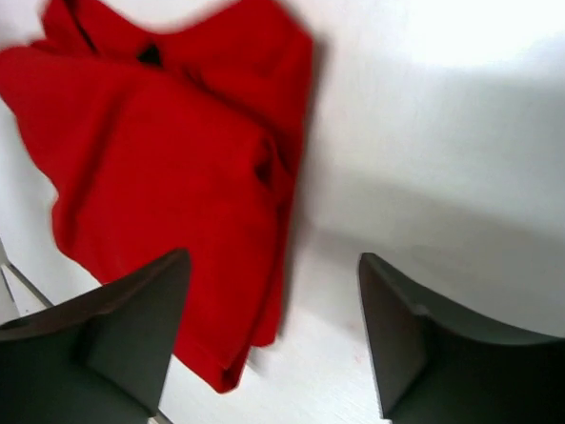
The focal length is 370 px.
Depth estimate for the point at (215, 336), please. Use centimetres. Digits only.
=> 23.2
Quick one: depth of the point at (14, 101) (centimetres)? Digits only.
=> 28.9
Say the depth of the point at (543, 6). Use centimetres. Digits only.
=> 11.0
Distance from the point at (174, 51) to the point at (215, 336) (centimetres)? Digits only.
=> 17.0
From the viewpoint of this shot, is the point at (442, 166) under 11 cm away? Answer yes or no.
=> No.
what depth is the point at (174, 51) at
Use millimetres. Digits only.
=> 210
